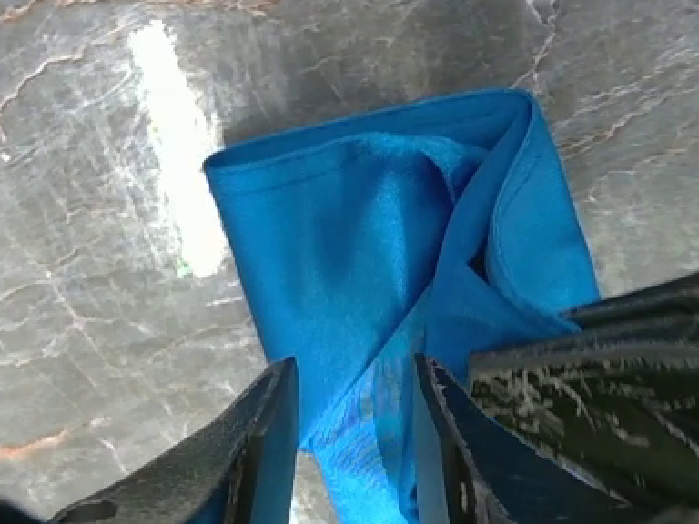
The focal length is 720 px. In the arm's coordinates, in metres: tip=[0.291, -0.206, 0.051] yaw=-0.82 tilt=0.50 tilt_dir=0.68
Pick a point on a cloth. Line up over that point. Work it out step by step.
Cloth: at (397, 231)
Spot straight below the gripper: (351, 329)
Offset right in the image ≈ 0.011 m
Offset up in the image ≈ 0.025 m
Image right, in the arm's axes = (cos(yaw), sin(yaw)) = (cos(-0.82), sin(-0.82)) = (0.682, -0.731)
Image up, in the arm's axes = (-sin(yaw), cos(yaw)) = (0.731, 0.682)
Move = offset right × image right + offset up × image up = 0.011 × (0.682, -0.731) + 0.025 × (0.731, 0.682) = (0.026, 0.009) m
New position = tip + move = (0.291, -0.206) + (0.026, 0.009) = (0.317, -0.197) m
Length of the move = √(0.026² + 0.009²) = 0.028 m
Already lined up (within 0.02 m)? 0.028 ≥ 0.02, so no
